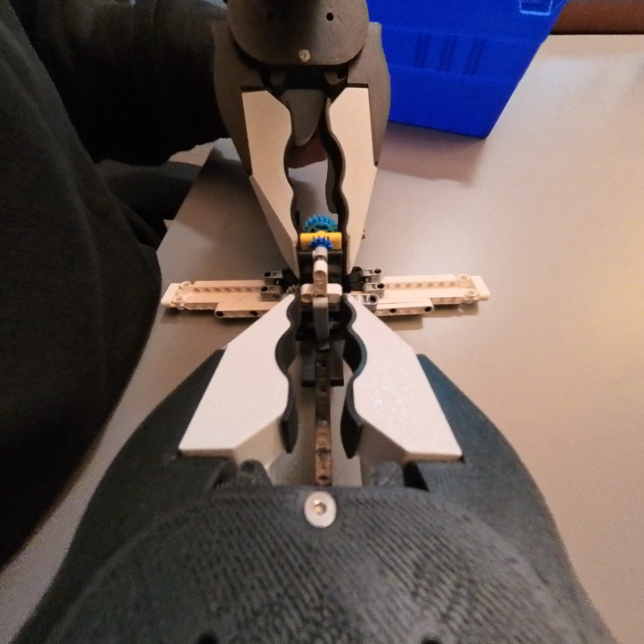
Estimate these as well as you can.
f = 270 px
(1) Estimate depth: point (459, 338). Report lengths in inches. Just the number.
Solution: 7.4
(2) Which is more close to camera, point (158, 2) or point (578, 92)?
Solution: point (158, 2)
(3) Pick the nearer of point (479, 154) and point (586, 396).
Solution: point (586, 396)
(4) I want to know how far point (197, 95) is from the camera. Report lengths in inches. Just the number.
Solution: 8.7
(5) Estimate depth: point (590, 319). Report lengths in inches. Just the number.
Solution: 7.5
(6) How much is the distance from point (197, 95) to point (459, 338) (inches)? Just the number.
Solution: 11.0
(7) Estimate the distance that separates point (158, 2) and point (479, 154). Report lengths in inches. Just the number.
Solution: 11.6
